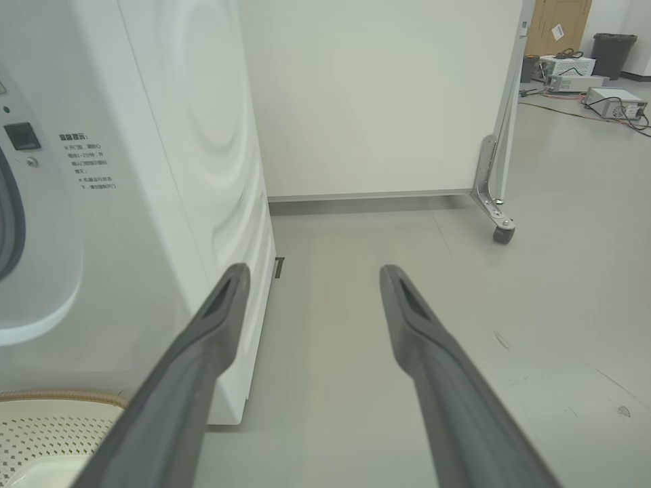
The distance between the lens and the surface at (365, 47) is 29.7 inches.
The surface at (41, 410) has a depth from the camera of 16.2 inches.
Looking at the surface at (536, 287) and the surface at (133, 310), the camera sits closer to the surface at (133, 310).
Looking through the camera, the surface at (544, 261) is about 32.5 inches away.
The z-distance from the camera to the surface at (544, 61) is 96.1 inches.
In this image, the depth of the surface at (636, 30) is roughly 93.8 inches.
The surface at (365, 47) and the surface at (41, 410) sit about 35.1 inches from each other.
